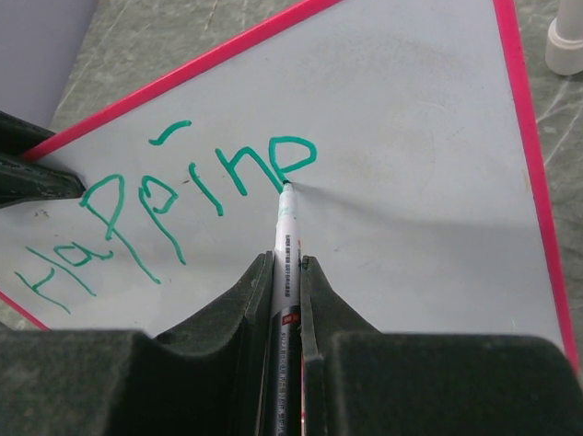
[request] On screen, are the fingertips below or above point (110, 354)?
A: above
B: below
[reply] A
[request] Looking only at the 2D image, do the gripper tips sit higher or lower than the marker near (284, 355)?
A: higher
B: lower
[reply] A
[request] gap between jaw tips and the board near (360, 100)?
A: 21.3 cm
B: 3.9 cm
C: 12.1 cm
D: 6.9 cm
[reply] D
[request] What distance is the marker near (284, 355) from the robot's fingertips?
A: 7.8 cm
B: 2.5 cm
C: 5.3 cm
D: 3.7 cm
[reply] C
